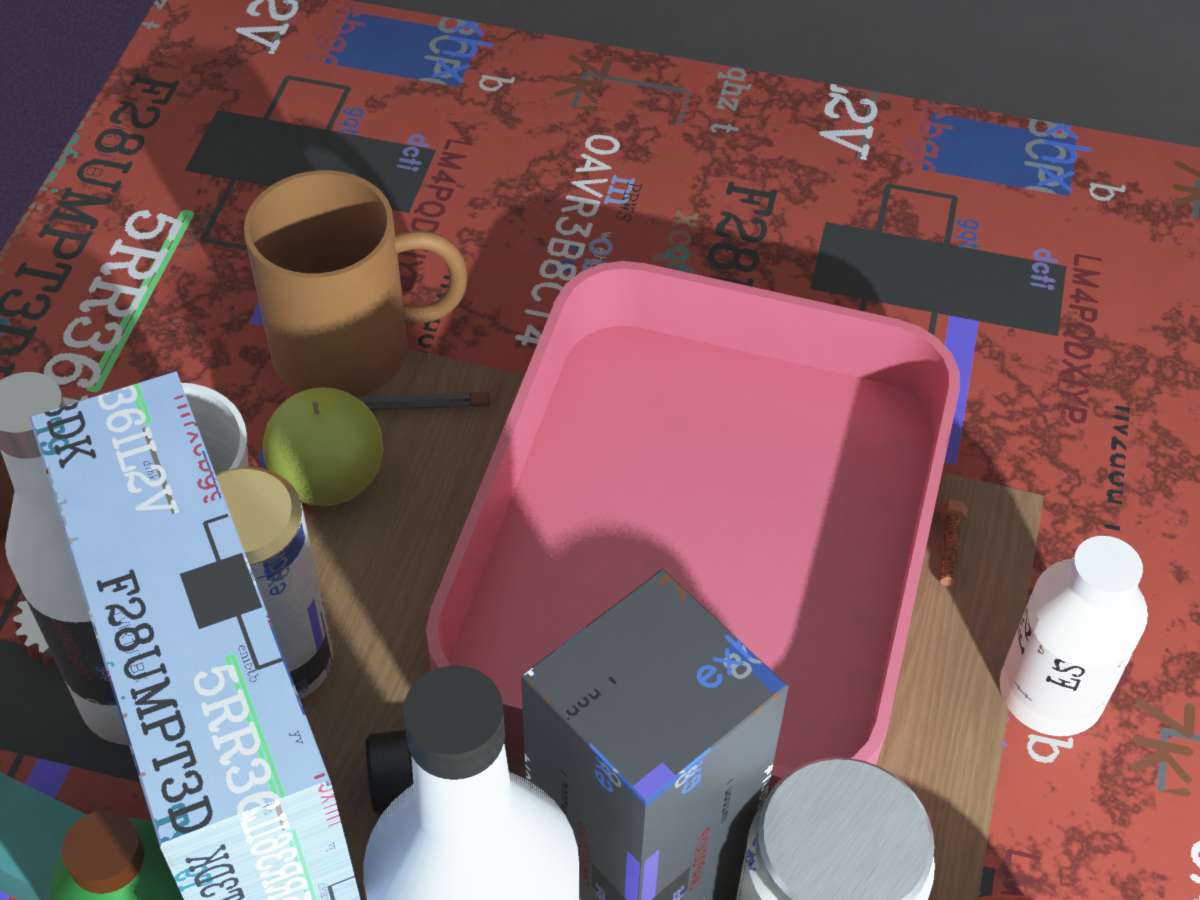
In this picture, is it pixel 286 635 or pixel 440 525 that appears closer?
pixel 286 635

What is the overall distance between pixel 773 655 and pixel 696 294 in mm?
213

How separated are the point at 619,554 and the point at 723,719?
28.3cm

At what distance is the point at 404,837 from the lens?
0.582 meters

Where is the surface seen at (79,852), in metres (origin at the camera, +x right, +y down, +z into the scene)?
(-0.207, 0.160, 0.696)

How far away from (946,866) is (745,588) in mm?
173

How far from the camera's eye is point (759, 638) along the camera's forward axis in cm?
88.5

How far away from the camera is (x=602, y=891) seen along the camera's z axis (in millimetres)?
720

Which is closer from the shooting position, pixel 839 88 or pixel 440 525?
pixel 440 525

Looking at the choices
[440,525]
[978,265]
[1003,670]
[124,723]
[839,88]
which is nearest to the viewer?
[124,723]

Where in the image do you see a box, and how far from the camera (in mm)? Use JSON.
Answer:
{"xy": [192, 652], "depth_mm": 565}

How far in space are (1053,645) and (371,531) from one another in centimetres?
35.3

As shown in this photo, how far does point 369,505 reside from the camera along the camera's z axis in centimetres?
93.5

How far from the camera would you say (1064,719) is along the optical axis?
0.844 metres

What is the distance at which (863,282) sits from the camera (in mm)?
1035

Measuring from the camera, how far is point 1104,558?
0.783 m

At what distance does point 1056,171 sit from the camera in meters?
1.093

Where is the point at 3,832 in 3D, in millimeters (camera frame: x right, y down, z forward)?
(-267, 171, 783)
